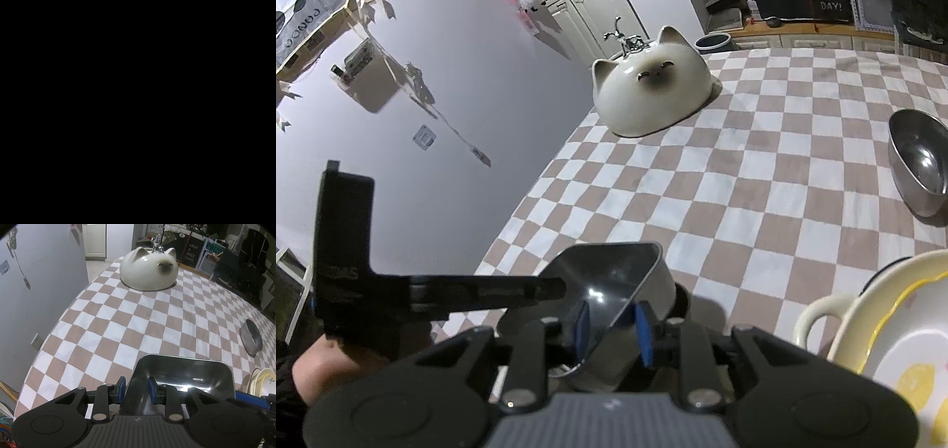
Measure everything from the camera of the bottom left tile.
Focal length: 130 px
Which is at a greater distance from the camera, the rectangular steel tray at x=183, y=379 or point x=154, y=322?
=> Point x=154, y=322
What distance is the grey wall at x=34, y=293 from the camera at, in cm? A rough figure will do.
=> 51 centimetres
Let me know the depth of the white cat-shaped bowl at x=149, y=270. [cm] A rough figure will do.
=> 27 centimetres
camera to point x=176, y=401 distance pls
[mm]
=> 75 millimetres
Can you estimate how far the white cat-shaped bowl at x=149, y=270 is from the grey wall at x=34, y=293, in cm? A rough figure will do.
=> 67 centimetres
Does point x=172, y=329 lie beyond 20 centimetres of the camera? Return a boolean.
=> True
